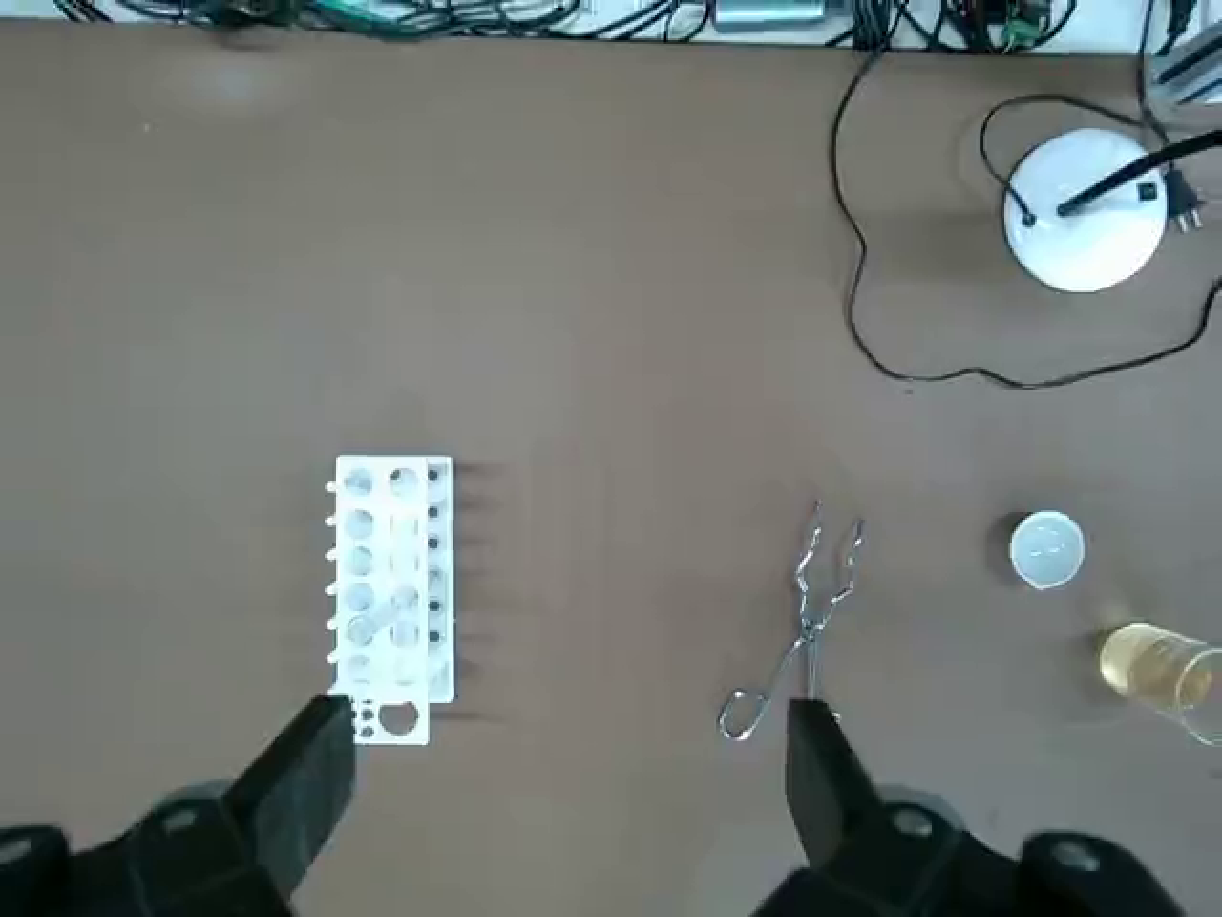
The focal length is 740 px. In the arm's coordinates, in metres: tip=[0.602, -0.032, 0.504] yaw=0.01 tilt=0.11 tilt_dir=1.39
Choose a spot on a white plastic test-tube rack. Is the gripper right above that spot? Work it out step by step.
White plastic test-tube rack: pixel (394, 598)
Where the gripper would land: (602, 517)
Error right in the picture: about -0.158 m
Error up in the picture: about -0.054 m
Picture right, in the arm's axes = (cos(yaw), sin(yaw)) = (cos(0.01), sin(0.01)) = (1.000, 0.010)
Picture up, in the arm's axes = (-sin(yaw), cos(yaw)) = (-0.010, 1.000)
Move = error right * picture right + error up * picture up = -0.158 * (1.000, 0.010) + (-0.054) * (-0.010, 1.000) = (-0.157, -0.056) m
New position = tip + move = (0.602, -0.032) + (-0.157, -0.056) = (0.445, -0.088) m
Distance to move = sqrt((-0.157)^2 + (-0.056)^2) = 0.167 m
Lined up (within 0.02 m)? 0.167 >= 0.02, so no
